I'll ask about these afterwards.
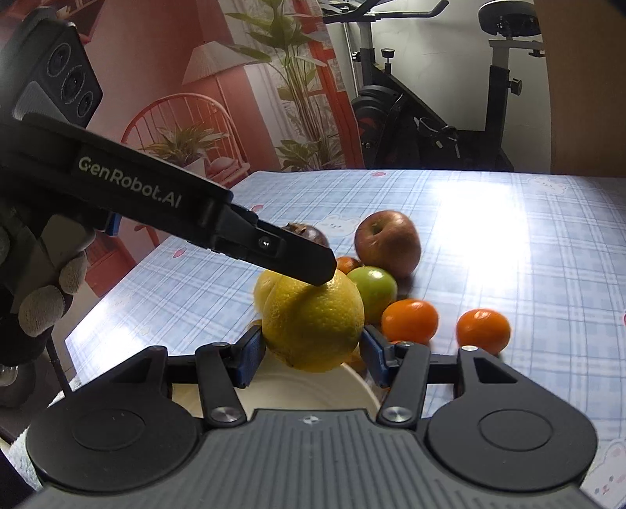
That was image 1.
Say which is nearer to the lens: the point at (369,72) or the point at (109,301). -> the point at (109,301)
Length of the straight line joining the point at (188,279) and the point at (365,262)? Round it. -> 11 inches
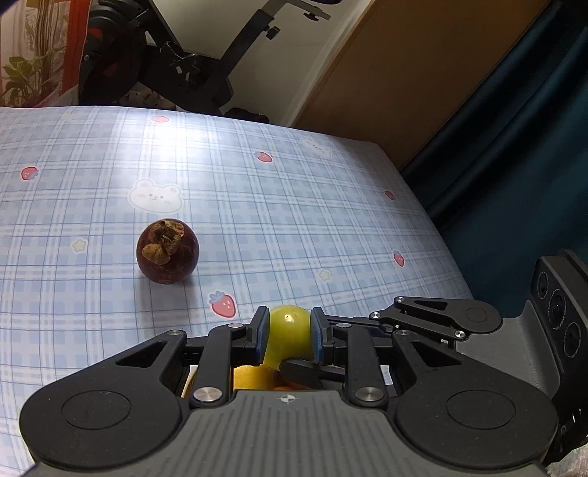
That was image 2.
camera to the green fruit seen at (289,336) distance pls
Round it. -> 6 inches
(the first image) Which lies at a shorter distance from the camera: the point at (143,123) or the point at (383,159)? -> the point at (143,123)
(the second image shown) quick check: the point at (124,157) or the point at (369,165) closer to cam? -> the point at (124,157)
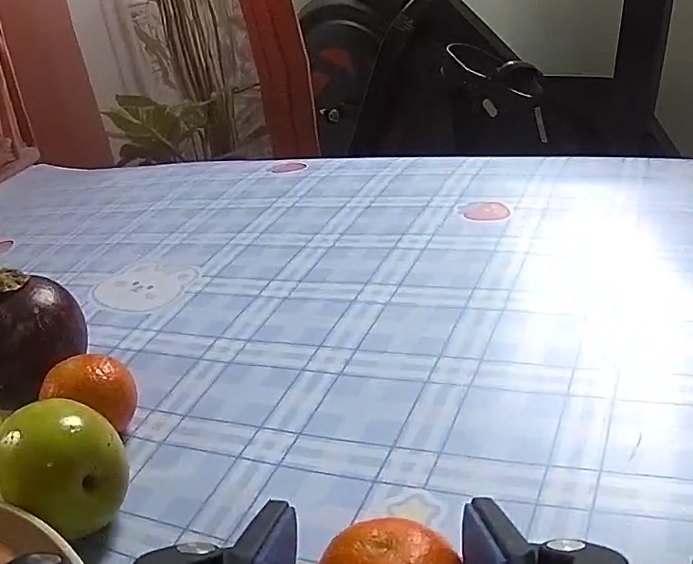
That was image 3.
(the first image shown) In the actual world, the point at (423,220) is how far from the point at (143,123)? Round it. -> 34 inches
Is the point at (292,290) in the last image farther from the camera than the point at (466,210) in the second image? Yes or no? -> no
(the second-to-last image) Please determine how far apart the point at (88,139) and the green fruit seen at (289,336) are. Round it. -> 14 inches
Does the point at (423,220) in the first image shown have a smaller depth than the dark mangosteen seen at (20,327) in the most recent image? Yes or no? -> no
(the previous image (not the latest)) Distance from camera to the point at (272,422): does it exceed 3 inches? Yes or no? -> no
